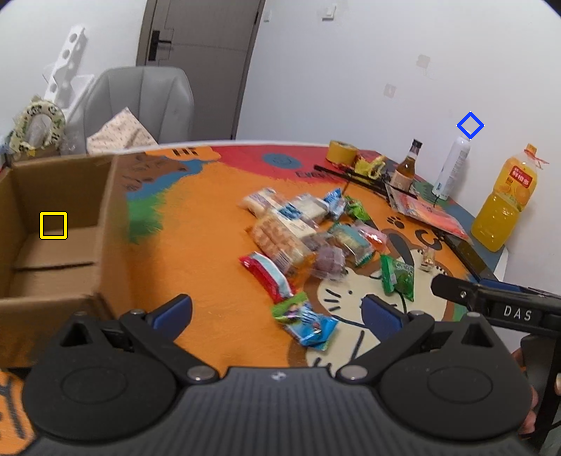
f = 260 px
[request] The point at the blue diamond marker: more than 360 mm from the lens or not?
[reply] Yes
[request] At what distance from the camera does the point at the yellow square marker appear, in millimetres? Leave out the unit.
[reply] 244
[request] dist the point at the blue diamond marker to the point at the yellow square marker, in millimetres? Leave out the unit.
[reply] 1084
